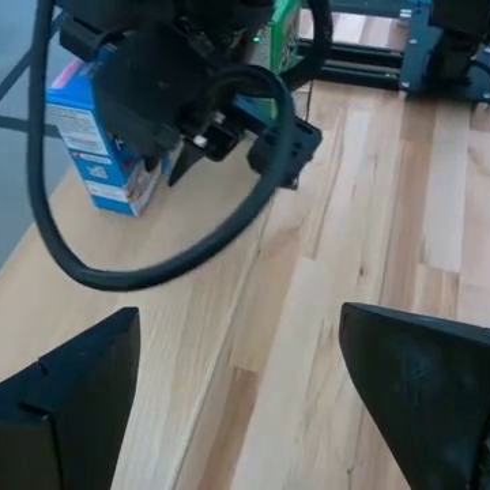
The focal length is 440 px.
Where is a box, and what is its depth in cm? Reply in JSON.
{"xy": [119, 181], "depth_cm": 34.7}
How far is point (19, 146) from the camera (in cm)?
189.8
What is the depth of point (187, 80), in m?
0.23
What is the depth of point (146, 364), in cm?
31.2
